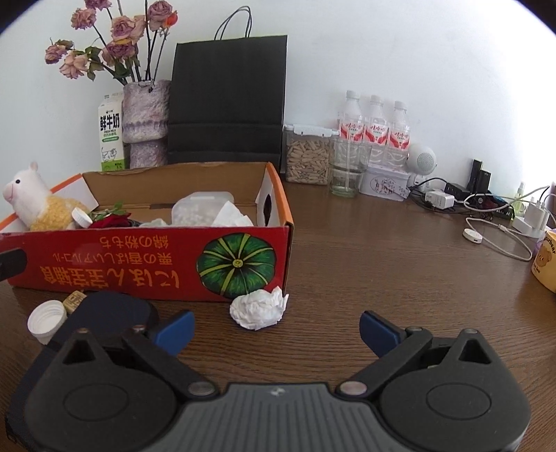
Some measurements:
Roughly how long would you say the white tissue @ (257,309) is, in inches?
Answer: 1.7 in
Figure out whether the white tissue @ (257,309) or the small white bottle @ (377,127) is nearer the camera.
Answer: the white tissue
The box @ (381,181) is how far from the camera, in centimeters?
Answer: 50.4 cm
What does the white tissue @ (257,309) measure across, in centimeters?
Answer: 2.7 cm
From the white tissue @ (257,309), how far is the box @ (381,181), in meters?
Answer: 0.440 m
